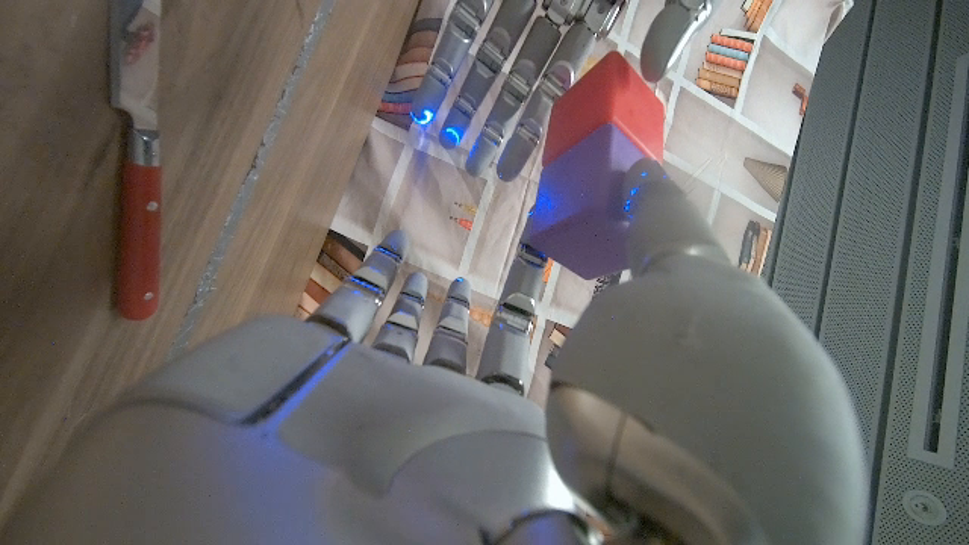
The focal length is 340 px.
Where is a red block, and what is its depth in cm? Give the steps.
Position in the image: (610, 97)
Edges: (552, 110), (661, 105)
Size in the image = √((661 - 552)² + (110 - 105)²) = 109 px
Physical size ≈ 4.8 cm
Distance = focal length · physical size / size in the image = 340 · 4.8 / 109 = 15.0 cm
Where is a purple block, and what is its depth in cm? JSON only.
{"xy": [580, 221], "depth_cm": 12.8}
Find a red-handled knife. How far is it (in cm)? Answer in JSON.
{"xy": [137, 226], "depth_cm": 17.0}
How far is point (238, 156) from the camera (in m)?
0.243
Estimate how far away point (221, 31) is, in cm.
18.9
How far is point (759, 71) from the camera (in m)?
0.689
